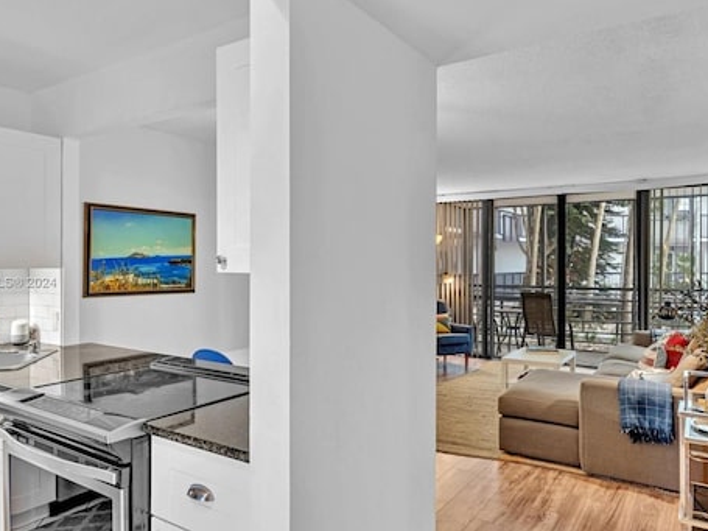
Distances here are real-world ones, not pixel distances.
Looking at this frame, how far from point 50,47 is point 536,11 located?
2.25 metres

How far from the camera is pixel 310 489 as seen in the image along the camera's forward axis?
1357mm

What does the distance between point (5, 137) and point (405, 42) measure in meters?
2.36

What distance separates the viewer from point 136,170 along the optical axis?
14.0ft

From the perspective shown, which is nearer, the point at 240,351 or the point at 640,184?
the point at 240,351

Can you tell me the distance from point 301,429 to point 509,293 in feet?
24.5

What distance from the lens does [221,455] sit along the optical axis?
1499 millimetres

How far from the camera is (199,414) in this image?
5.95 feet

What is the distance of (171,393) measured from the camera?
7.05 ft

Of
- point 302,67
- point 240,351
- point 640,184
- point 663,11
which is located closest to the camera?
point 302,67

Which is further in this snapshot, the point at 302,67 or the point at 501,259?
the point at 501,259

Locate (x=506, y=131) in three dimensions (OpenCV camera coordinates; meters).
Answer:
(1.23, -1.08, 4.48)

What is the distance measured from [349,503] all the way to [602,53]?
8.41 ft

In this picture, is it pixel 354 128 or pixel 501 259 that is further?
pixel 501 259

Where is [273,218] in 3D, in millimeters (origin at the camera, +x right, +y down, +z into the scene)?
(-195, -111, 1327)

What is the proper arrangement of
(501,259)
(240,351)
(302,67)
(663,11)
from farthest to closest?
(501,259) → (240,351) → (663,11) → (302,67)

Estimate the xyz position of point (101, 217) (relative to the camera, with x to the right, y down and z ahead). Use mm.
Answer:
(-1822, -345, 3987)

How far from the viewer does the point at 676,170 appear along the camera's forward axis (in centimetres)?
621

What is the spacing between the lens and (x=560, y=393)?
3977 mm

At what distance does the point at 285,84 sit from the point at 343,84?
0.24m

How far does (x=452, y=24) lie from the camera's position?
1.68m

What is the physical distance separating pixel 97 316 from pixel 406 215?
297 cm

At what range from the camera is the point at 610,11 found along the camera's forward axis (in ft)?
5.25
